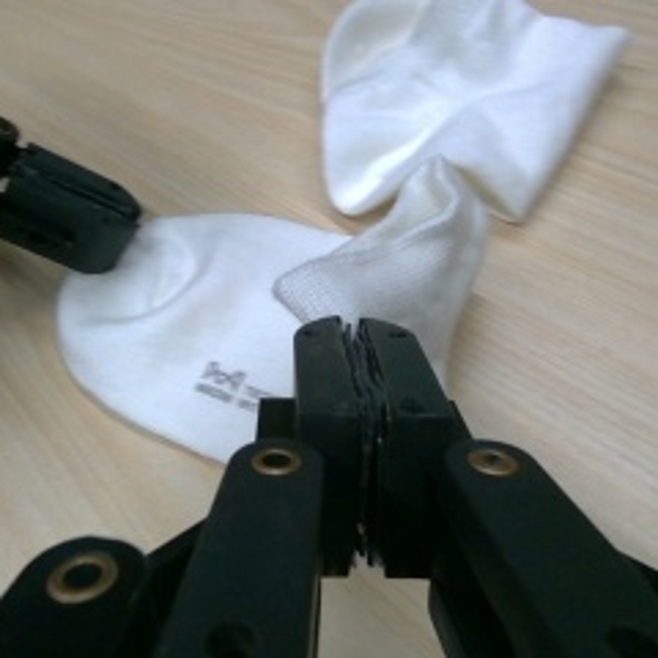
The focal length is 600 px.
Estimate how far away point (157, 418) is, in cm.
16.9
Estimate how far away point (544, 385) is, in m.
0.153
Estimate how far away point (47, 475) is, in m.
0.169
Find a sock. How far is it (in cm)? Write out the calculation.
Pixel: (467, 78)
Opposite edges: (324, 109), (588, 109)
Apparent span = 588 - 324 = 264 px
True span: about 8.2 cm
Distance from the camera = focal length * true span / apparent span = 600 * 8.2 / 264 = 18.6 cm
